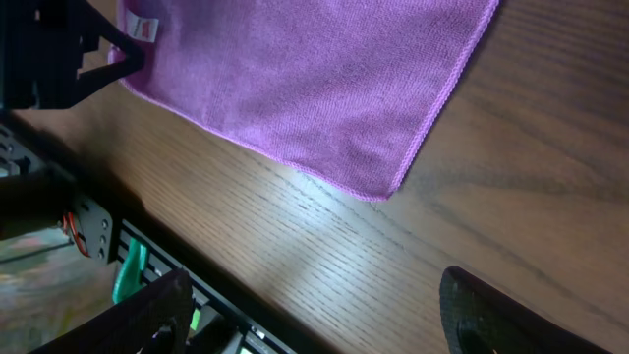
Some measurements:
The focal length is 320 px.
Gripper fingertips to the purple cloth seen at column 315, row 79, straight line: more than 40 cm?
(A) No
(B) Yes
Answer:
A
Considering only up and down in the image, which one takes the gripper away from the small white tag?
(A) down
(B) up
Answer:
A
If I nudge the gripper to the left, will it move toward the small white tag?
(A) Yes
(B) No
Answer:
A
